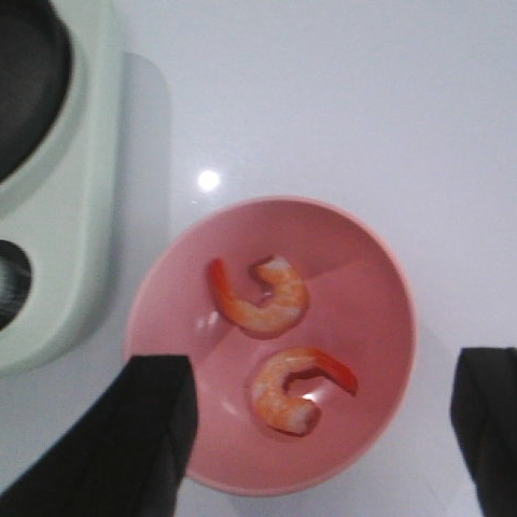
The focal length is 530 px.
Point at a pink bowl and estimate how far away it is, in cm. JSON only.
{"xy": [359, 318], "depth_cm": 27.2}
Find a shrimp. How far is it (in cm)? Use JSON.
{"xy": [294, 415], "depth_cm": 26.8}
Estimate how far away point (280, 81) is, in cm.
35.5
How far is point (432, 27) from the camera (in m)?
0.355
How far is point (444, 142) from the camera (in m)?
0.325
